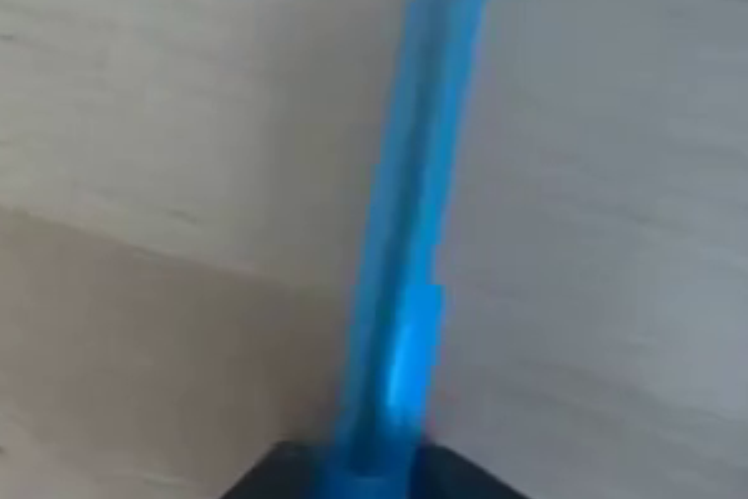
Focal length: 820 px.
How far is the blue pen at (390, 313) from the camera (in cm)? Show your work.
Real size ≈ 1.0 cm
Endpoints: (355, 307), (440, 322)
Apparent size = √((440 - 355)² + (322 - 307)²) = 86 px
Depth = focal length · real size / apparent size = 820 · 1.0 / 86 = 9.5 cm
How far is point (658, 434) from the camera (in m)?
0.104
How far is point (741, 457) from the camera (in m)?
0.105
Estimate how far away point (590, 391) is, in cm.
10.3
